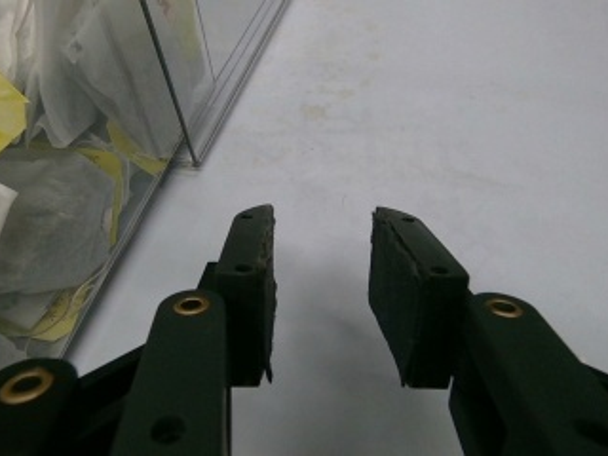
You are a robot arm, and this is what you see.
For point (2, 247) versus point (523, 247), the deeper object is point (523, 247).
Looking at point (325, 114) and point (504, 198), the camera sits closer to point (504, 198).
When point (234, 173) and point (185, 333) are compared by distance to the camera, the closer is point (185, 333).
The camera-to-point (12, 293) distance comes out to 10.0 centimetres.
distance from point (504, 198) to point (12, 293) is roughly 15.4 centimetres
